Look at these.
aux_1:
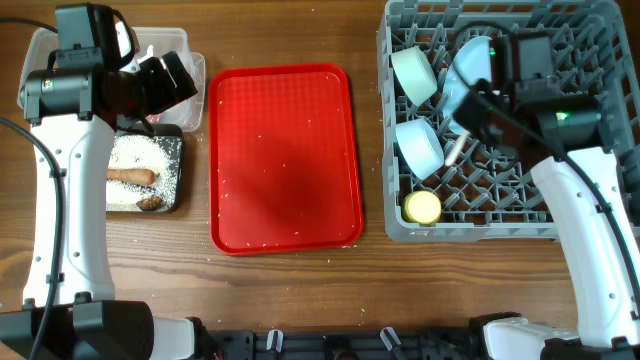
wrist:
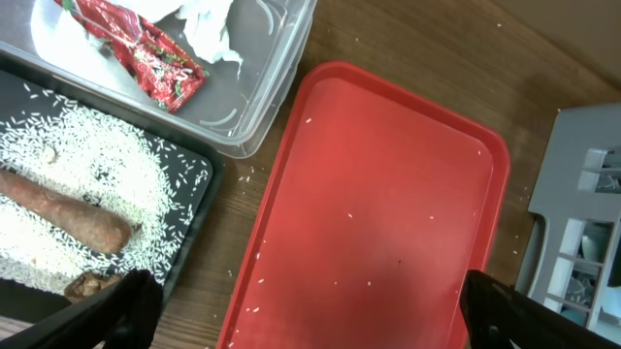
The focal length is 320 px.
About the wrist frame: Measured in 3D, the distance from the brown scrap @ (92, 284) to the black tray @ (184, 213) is 9.9 centimetres.
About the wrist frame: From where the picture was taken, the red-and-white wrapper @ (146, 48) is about 28.4 centimetres away.
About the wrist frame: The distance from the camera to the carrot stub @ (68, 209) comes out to 26.0 centimetres.
